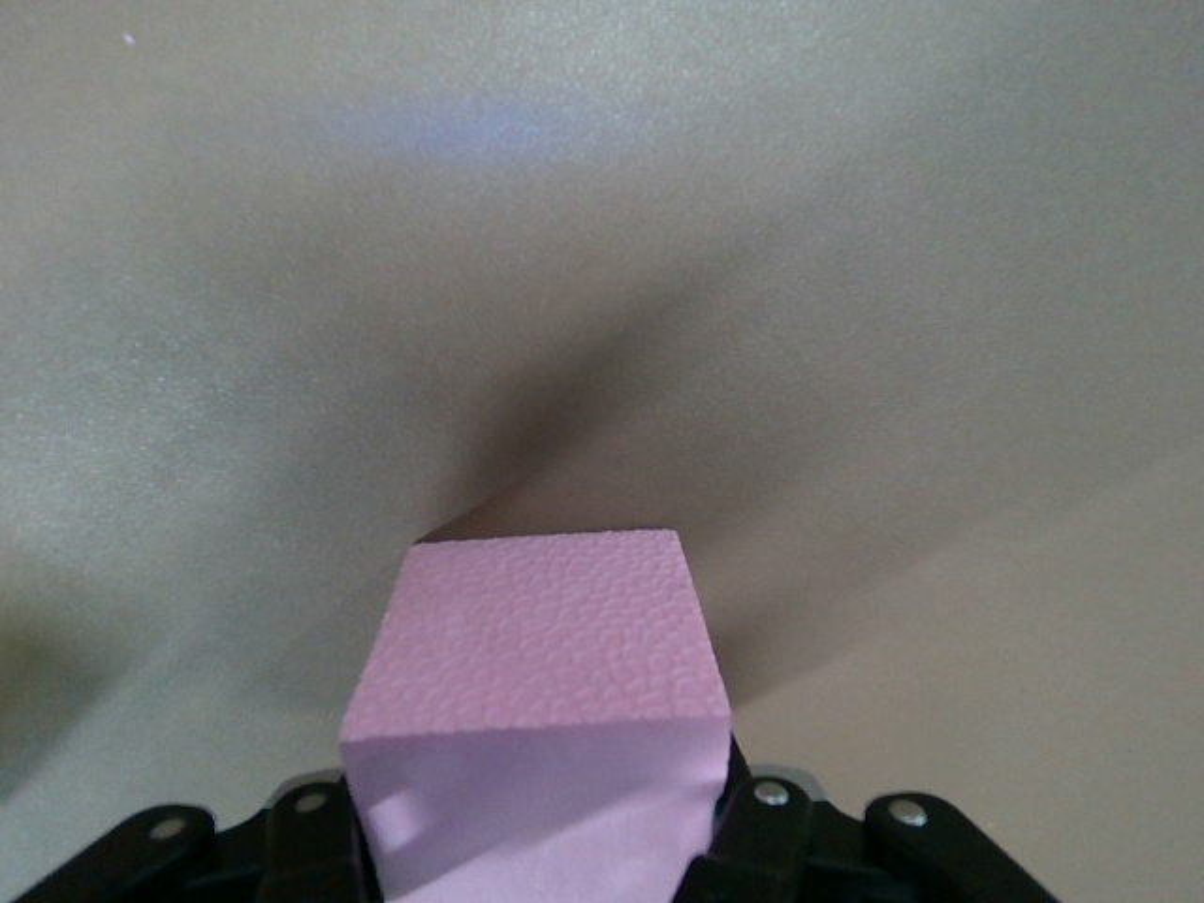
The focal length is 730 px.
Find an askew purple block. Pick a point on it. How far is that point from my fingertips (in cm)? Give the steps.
Where the fingertips would meet: pixel (558, 719), depth ≈ 16.4 cm
Askew purple block: pixel (537, 725), depth ≈ 10.4 cm
Forward = object depth − fingertip depth = 10.4 − 16.4 = -6.0 cm
Right of the fingertips ≈ 0.1 cm
Down from the fingertips ≈ -2.1 cm
Straight-line distance = √(forward² + right² + down²) = √((-6.0)² + 0.1² + (-2.1)²) = 6.4 cm
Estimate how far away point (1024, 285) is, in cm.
14.6
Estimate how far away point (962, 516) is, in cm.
16.6
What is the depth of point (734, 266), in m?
0.14
